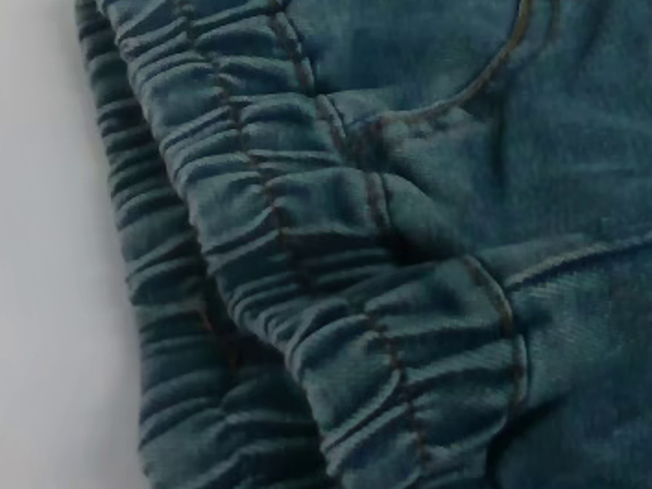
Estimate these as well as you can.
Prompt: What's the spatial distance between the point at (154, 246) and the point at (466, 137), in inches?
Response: About 3.2 inches, straight-line.

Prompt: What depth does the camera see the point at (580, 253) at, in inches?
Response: Depth: 9.7 inches.

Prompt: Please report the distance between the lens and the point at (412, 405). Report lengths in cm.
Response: Somewhere near 22.3 centimetres.

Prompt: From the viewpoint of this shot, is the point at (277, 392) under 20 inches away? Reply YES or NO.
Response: YES

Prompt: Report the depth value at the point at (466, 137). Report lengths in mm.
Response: Approximately 276 millimetres.

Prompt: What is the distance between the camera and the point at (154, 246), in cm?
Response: Maybe 25.9 centimetres.

